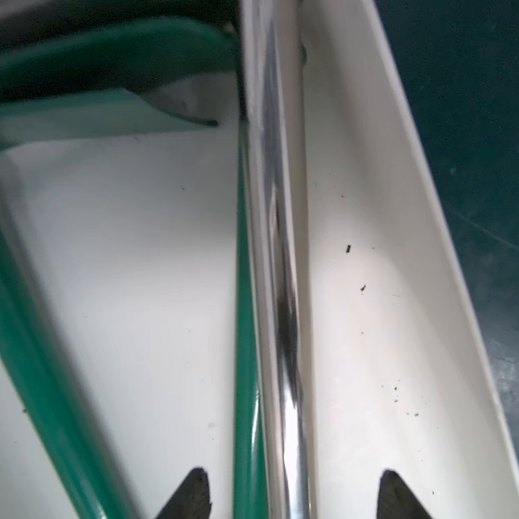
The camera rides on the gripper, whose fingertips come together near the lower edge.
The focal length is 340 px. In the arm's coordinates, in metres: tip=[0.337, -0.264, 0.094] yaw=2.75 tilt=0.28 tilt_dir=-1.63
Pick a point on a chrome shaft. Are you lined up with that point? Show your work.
Chrome shaft: pixel (285, 319)
Where the gripper would land: (301, 425)
Gap right in the picture ≈ -0.005 m
Gap up in the picture ≈ 0.038 m
Picture right, in the arm's axes = (cos(yaw), sin(yaw)) = (cos(2.75), sin(2.75)) = (-0.924, 0.382)
Picture up, in the arm's axes = (-sin(yaw), cos(yaw)) = (-0.382, -0.924)
Move = gap right × picture right + gap up × picture up = -0.005 × (-0.924, 0.382) + 0.038 × (-0.382, -0.924) = (-0.010, -0.037) m
Target = tip + move = (0.337, -0.264) + (-0.010, -0.037) = (0.327, -0.301) m
Length of the move = √((-0.010)² + (-0.037)²) = 0.038 m
Lined up (within 0.02 m)? 0.038 ≥ 0.02, so no
